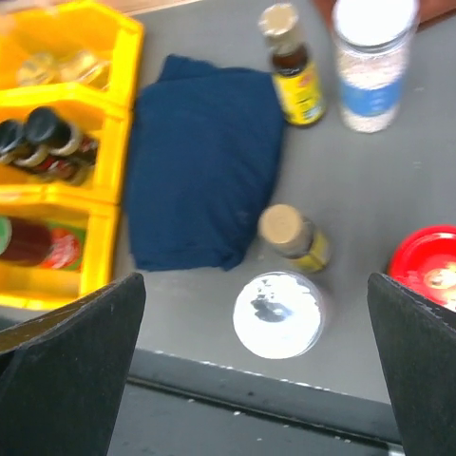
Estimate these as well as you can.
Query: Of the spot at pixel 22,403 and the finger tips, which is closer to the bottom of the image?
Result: the spot at pixel 22,403
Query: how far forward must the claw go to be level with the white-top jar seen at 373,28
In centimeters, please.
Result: 20.3 centimetres
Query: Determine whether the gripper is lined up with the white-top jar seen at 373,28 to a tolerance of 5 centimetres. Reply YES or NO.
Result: NO
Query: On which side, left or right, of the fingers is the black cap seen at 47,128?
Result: left
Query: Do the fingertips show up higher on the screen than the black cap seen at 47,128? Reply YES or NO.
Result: NO
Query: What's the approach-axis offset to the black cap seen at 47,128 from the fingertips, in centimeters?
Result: 24.4 centimetres
